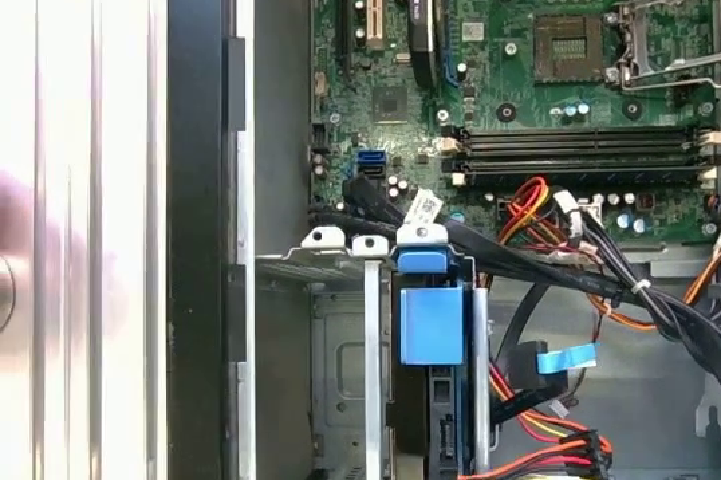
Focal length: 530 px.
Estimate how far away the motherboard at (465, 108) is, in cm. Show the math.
Actual span ≈ 24.3 cm
Opposite edges: (312, 108), (716, 108)
Apparent span = 716 - 312 = 404 px
Distance = focal length · actual span / apparent span = 530 · 24.3 / 404 = 31.9 cm
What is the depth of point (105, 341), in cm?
35.4
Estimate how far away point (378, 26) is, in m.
0.31
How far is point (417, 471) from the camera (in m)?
0.18
